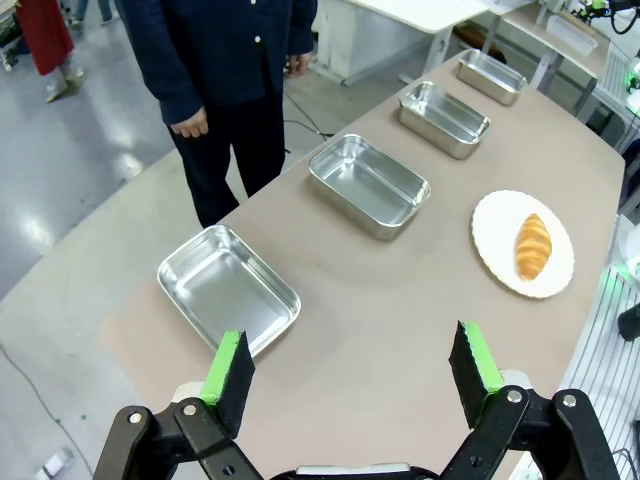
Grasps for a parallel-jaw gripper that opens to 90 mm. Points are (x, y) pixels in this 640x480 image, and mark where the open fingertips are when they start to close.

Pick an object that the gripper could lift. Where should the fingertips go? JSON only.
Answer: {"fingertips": [[334, 219], [343, 191]]}

